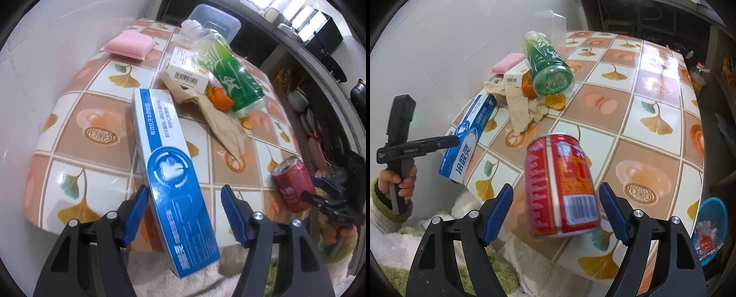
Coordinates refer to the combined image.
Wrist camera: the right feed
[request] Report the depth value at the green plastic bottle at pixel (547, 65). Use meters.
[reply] I'd estimate 0.187m.
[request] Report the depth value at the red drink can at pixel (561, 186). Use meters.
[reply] I'd estimate 0.097m.
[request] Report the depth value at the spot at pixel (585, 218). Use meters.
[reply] I'd estimate 0.087m.
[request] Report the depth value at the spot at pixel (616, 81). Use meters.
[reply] I'd estimate 0.225m.
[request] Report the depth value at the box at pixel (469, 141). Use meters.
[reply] I'd estimate 0.228m.
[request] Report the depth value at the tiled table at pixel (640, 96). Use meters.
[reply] I'd estimate 0.193m.
